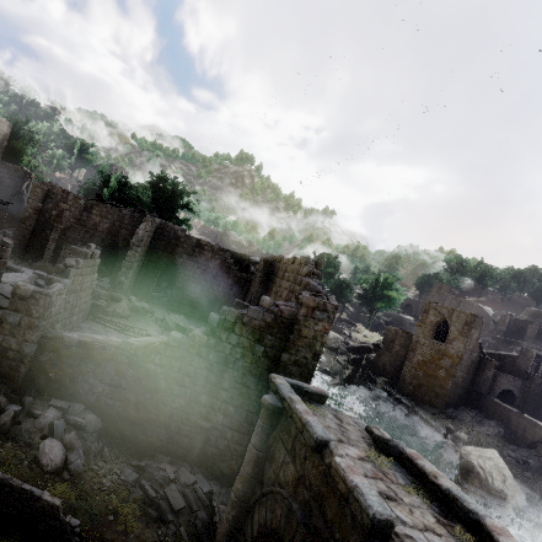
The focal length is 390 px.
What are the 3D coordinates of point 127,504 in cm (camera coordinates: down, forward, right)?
(679, 1125, -424)

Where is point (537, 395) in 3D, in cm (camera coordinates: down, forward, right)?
(1432, 5000, 3042)

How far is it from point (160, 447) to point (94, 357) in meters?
4.11

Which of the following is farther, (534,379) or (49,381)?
(534,379)

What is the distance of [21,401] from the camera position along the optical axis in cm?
1251

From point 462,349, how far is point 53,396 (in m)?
43.9

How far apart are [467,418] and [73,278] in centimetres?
4318

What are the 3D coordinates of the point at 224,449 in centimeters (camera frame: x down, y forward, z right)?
(655, 1457, -181)

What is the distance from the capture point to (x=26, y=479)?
10.2m

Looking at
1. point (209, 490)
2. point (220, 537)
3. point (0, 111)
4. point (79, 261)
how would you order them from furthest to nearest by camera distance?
1. point (0, 111)
2. point (79, 261)
3. point (209, 490)
4. point (220, 537)

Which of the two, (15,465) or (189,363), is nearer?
(15,465)

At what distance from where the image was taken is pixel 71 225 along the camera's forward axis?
104 ft

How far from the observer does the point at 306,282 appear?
627 inches

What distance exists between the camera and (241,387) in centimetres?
1455

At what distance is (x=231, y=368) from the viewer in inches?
570

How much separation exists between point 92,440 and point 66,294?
20.0ft

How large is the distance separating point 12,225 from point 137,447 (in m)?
36.3

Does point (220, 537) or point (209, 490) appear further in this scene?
point (209, 490)

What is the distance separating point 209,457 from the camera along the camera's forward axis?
14504 millimetres

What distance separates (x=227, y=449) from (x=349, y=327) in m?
66.1

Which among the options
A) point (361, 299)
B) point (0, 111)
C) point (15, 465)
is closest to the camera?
point (15, 465)

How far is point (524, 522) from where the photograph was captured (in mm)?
30611

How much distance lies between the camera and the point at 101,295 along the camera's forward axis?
79.6ft
